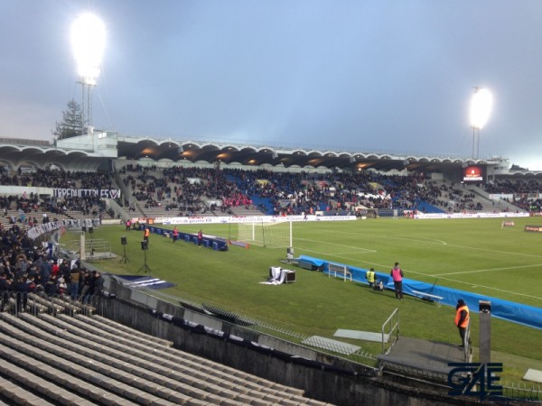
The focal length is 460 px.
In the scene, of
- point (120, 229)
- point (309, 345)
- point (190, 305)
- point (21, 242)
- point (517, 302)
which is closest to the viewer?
point (309, 345)

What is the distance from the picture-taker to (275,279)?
2228cm

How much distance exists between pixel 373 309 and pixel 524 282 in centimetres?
1050

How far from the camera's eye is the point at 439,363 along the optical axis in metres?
10.3

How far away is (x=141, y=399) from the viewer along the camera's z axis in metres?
7.86

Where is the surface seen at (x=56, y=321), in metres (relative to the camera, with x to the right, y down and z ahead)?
(-5.76, 3.19, 12.29)

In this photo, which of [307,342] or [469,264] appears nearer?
[307,342]

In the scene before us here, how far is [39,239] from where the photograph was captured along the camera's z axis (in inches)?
1336

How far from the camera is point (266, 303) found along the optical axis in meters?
18.3

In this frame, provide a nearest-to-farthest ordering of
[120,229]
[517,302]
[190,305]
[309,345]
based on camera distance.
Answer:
[309,345] → [190,305] → [517,302] → [120,229]

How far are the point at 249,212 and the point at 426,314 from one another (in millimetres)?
55375

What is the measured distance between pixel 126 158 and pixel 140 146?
8329 millimetres

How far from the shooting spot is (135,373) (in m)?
9.12

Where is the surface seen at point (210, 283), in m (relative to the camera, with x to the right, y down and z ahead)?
(-2.88, 3.87, 21.95)

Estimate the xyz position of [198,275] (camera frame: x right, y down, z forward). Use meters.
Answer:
(-3.80, 3.80, 23.95)

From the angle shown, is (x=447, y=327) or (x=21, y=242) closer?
(x=447, y=327)

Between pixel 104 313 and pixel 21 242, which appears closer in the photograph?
pixel 104 313

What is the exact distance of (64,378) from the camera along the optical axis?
8.49 m

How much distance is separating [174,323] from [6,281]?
594 cm

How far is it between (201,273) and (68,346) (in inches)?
553

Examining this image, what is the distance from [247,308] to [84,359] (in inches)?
335

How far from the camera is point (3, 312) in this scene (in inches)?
503

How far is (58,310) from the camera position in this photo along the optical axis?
1334 centimetres
